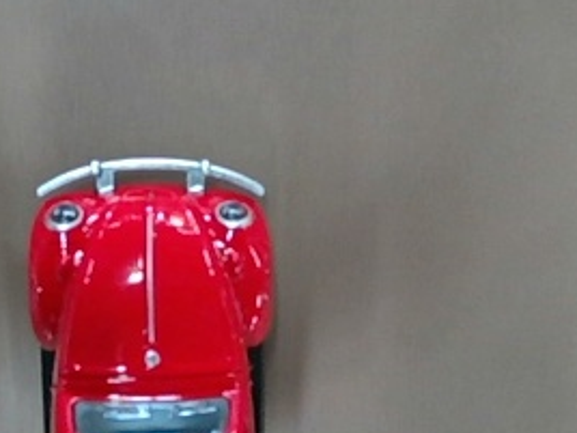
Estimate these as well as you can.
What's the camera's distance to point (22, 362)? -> Roughly 16.7 cm.
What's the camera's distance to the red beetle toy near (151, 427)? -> Roughly 13.5 cm.
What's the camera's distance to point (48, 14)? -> Roughly 15.7 cm.
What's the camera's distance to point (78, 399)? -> Roughly 13.5 cm.
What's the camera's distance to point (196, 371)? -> Roughly 13.8 cm.
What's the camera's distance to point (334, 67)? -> Roughly 16.6 cm.
